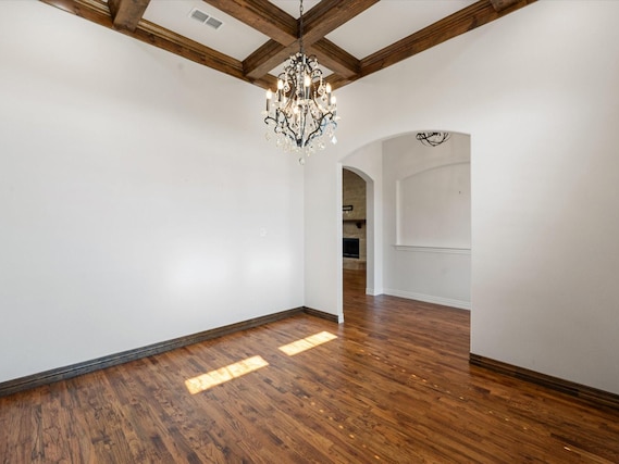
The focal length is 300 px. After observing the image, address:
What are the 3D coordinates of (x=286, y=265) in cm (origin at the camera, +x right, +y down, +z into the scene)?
(-37, 54, 484)

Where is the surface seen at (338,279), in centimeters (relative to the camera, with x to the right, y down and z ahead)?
(45, 73, 455)

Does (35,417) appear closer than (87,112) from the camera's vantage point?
Yes

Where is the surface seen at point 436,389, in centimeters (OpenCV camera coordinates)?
(113, 140, 266)

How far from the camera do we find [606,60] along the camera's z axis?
7.96ft

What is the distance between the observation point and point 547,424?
218 cm

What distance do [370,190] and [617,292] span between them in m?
4.31

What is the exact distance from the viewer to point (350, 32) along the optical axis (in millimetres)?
3502

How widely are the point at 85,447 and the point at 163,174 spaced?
103 inches

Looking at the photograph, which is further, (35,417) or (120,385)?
(120,385)

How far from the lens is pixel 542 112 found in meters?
2.73

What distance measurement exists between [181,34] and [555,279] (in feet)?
15.5

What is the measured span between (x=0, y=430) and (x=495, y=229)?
4447mm

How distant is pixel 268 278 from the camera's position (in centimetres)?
461

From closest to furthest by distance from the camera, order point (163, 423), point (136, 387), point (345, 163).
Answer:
point (163, 423)
point (136, 387)
point (345, 163)

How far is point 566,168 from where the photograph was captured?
8.61ft

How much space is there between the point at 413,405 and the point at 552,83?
3058 mm

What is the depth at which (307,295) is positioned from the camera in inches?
198

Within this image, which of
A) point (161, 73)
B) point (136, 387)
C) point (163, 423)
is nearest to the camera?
point (163, 423)

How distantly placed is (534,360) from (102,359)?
4260mm

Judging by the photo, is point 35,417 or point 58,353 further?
point 58,353

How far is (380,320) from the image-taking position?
15.2ft

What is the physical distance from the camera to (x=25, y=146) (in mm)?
2707
